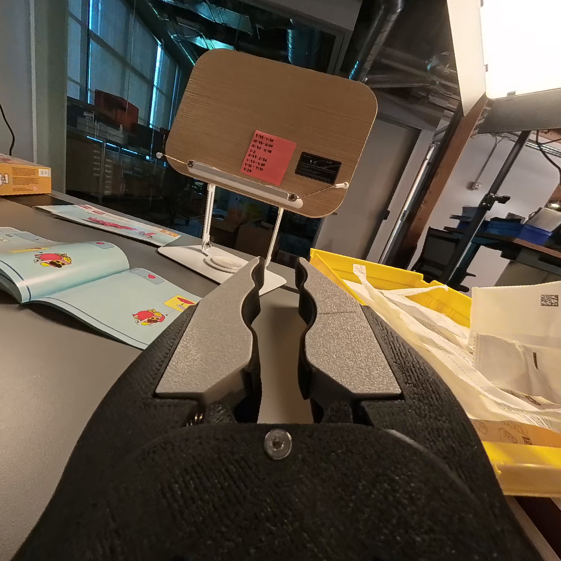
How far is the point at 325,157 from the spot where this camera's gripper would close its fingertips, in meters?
0.318

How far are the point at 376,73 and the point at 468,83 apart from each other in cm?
327.2

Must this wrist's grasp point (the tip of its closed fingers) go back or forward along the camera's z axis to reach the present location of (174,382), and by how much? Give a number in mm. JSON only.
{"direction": "back", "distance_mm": 86}

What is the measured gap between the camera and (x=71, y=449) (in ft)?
0.422

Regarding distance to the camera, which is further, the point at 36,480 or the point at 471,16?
the point at 471,16

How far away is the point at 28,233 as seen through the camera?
13.53 inches

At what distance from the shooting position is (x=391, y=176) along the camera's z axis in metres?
3.742

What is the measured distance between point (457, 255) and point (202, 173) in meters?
0.654

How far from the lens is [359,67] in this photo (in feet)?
8.793

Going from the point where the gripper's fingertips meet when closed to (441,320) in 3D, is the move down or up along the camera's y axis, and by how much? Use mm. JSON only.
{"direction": "down", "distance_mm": 62}

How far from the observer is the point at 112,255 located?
307 mm

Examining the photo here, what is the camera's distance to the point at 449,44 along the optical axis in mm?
2347

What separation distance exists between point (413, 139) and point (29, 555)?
4624 mm

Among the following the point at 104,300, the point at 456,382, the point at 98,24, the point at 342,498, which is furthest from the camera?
the point at 98,24

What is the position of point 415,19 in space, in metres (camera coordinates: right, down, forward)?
(1.454, -2.799, 2.526)

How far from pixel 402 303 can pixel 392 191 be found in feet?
13.667

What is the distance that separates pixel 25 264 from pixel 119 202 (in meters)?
4.006

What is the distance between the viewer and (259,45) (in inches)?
138.30

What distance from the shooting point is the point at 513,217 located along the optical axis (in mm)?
1745

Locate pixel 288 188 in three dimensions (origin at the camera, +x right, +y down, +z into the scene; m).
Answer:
(0.014, -0.157, 0.402)

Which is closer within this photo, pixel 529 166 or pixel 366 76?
pixel 366 76

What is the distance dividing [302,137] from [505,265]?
583.8cm

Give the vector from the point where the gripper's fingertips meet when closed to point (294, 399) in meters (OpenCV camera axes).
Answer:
(0.013, 0.120, 0.056)

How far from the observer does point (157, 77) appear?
451.6cm

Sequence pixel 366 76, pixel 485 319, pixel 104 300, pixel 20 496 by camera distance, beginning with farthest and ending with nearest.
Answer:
1. pixel 366 76
2. pixel 485 319
3. pixel 104 300
4. pixel 20 496

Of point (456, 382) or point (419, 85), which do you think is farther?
point (419, 85)

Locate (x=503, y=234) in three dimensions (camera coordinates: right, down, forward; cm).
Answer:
(160.3, -33.3, 169.4)
